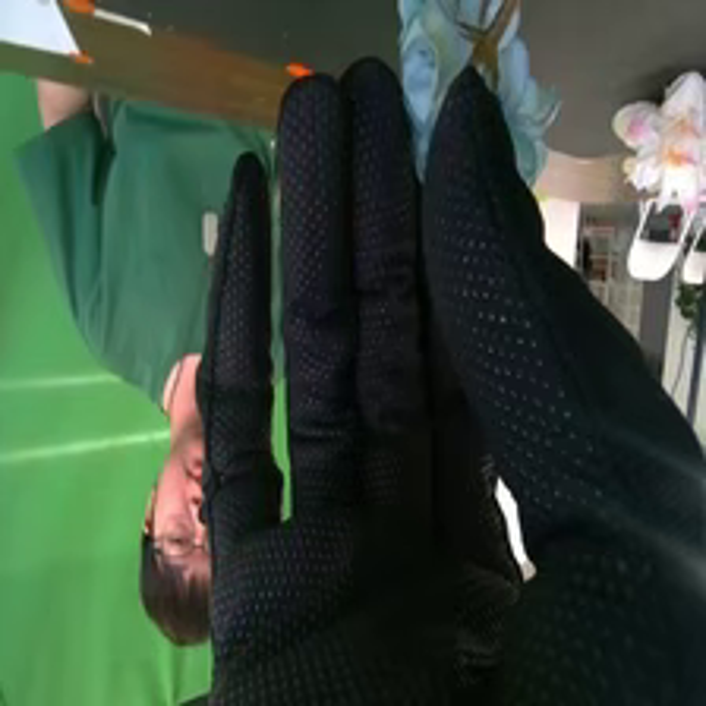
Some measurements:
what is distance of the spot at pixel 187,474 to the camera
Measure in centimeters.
65.9 cm
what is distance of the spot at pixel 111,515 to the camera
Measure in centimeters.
113.1 cm
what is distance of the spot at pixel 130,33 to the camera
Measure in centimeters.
19.9 cm
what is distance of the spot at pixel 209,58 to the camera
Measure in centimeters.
22.4 cm
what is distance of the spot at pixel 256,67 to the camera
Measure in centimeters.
23.3 cm
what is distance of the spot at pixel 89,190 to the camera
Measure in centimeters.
63.1 cm
